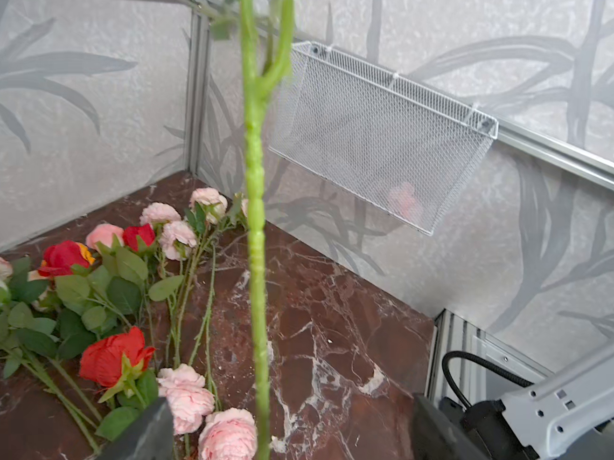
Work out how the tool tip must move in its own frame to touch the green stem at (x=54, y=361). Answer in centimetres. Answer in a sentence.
In the end effector's own frame, reaching the green stem at (x=54, y=361) takes a move of 29.2 cm to the left, 22.0 cm down and 22.7 cm forward.

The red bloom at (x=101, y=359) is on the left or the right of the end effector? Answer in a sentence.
To grasp the red bloom at (x=101, y=359), the jaws have to slide left.

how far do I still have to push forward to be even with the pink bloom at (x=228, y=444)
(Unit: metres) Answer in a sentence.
The approach-axis offset between the TCP and the pink bloom at (x=228, y=444) is 0.161 m.

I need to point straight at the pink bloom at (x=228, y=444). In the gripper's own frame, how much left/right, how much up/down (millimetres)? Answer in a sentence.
The alignment correction needed for the pink bloom at (x=228, y=444) in the tool frame is 69 mm to the left and 276 mm down.

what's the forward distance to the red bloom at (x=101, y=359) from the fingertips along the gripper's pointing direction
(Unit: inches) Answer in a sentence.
Measured along the approach axis, the fingertips are short of the red bloom at (x=101, y=359) by 8.7 in.

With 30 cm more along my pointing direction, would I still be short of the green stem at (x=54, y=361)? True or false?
false

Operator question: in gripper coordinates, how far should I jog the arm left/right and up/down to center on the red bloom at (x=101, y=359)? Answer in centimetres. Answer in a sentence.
The sideways and vertical offset from the gripper's axis to the red bloom at (x=101, y=359) is 22.8 cm to the left and 21.2 cm down.

